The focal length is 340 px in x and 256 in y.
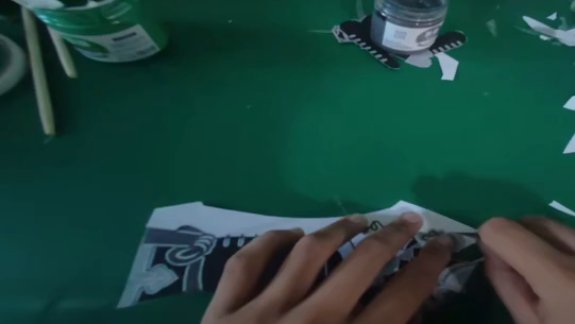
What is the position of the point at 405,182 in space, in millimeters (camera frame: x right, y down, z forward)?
(72, 18, 205)

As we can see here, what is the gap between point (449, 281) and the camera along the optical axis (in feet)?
0.579

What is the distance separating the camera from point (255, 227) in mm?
206

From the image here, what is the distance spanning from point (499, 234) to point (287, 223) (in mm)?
112

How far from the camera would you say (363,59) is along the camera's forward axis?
0.253m

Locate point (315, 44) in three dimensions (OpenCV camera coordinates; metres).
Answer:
(0.022, -0.121, 0.266)

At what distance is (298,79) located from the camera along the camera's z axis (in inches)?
9.67

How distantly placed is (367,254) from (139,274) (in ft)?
0.375

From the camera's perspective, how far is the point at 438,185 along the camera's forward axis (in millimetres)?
201

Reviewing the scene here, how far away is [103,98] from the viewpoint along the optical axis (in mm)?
250

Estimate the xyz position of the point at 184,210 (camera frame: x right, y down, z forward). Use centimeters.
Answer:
(-4.9, 3.3, 21.4)

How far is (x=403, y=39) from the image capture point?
0.231 meters

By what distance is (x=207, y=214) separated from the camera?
8.35 inches

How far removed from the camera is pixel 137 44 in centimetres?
25.8
